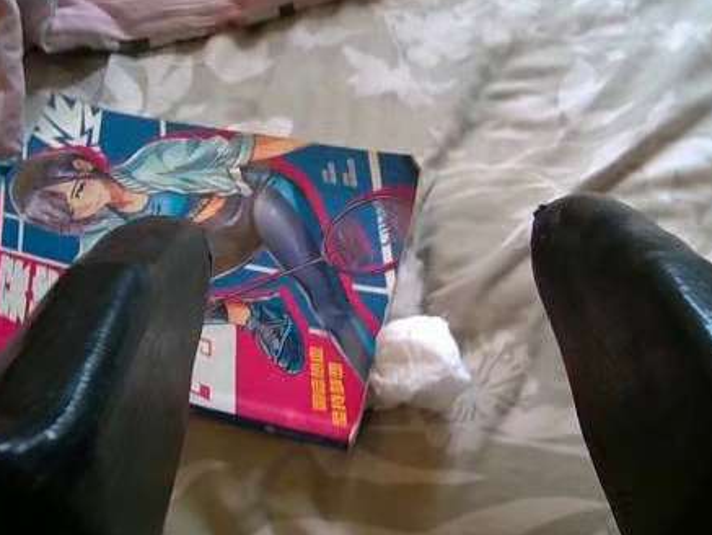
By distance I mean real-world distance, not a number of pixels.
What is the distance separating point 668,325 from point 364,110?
0.339 m

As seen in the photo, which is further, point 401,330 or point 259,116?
point 259,116

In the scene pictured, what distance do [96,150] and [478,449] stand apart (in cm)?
25.1

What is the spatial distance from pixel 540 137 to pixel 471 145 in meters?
0.039

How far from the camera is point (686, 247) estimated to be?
7.3cm

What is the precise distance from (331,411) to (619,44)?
29.5 cm

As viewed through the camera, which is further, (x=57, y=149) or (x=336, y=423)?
(x=57, y=149)

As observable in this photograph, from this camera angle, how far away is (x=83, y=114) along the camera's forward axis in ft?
1.219

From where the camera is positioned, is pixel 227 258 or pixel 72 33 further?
pixel 72 33

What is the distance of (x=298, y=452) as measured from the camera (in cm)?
28.9

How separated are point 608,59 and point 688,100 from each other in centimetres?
5.3

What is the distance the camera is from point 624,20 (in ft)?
1.375

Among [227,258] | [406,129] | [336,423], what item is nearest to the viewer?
[336,423]

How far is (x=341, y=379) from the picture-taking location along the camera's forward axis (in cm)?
28.9

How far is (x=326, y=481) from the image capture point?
0.287m

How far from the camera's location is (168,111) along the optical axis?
39.2cm

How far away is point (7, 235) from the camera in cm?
33.1

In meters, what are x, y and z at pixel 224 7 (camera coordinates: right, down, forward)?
(-0.082, -0.162, 0.419)

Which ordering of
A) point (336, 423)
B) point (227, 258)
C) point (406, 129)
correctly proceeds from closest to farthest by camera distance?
point (336, 423) < point (227, 258) < point (406, 129)

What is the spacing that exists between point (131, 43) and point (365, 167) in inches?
7.13

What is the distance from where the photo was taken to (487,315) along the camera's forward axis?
0.313m

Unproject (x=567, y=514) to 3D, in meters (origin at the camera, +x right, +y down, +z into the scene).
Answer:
(0.091, 0.106, 0.273)

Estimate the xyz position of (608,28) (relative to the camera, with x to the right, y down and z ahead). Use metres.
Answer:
(0.160, -0.151, 0.416)
